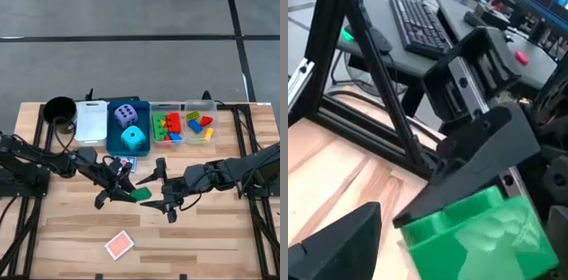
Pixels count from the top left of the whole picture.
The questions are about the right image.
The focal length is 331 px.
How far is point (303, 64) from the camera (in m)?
0.528
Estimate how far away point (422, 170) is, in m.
0.598
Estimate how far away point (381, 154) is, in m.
0.600
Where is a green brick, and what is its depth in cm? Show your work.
Position in the image: (480, 251)
Edges: (421, 278), (540, 222)
Size in pixels = √((540 − 421)² + (278 − 222)²) = 132 px
Physical size ≈ 3.1 cm
Distance from the camera = focal length × physical size / size in pixels = 331 × 3.1 / 132 = 7.8 cm
